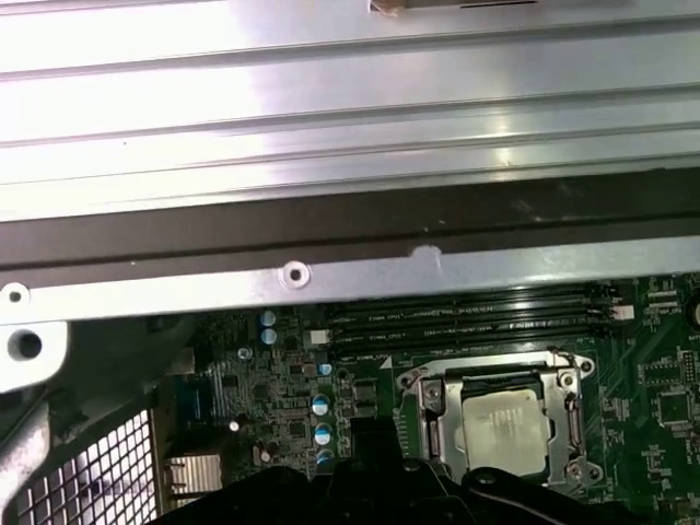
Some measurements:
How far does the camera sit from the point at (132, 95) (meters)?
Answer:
0.247m
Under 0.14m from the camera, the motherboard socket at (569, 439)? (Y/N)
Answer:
N
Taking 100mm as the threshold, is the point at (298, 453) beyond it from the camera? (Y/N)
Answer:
Y
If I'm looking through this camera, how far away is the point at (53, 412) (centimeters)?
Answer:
9.4cm
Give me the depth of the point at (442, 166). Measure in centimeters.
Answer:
25.5cm
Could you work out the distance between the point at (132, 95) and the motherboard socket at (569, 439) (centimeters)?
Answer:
30.2cm
